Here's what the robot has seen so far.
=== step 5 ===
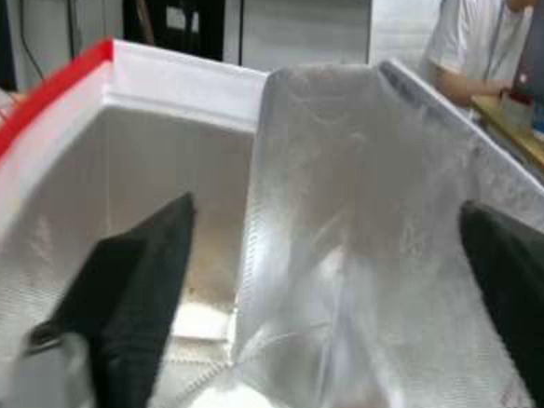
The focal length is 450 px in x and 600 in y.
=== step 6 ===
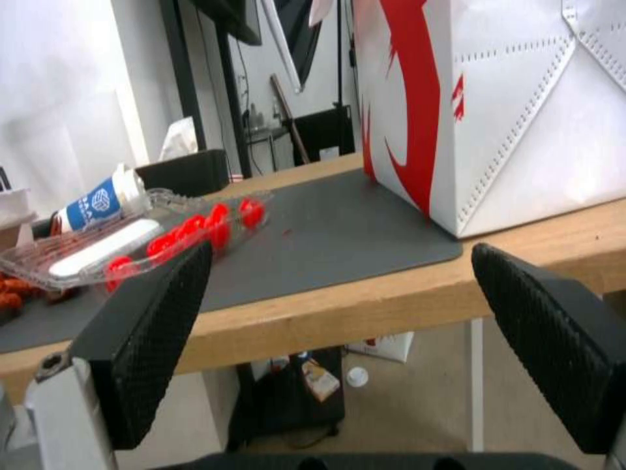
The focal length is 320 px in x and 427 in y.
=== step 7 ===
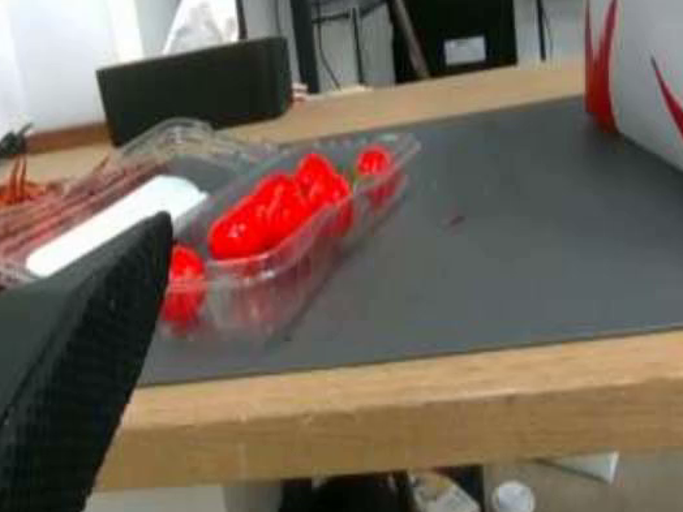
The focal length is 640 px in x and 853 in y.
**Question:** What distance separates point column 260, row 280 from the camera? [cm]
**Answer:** Maybe 27 cm.

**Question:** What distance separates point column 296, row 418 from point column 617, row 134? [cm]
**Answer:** Somewhere around 33 cm.

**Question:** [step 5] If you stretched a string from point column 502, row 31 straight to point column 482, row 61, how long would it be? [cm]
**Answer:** Close to 9 cm.

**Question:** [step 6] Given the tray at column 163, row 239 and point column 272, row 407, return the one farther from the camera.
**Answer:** I think point column 272, row 407.

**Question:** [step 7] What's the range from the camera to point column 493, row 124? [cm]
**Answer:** Approximately 56 cm.

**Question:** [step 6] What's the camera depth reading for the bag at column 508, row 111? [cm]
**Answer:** Approximately 23 cm.

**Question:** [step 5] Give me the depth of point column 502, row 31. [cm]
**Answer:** The depth is 148 cm.

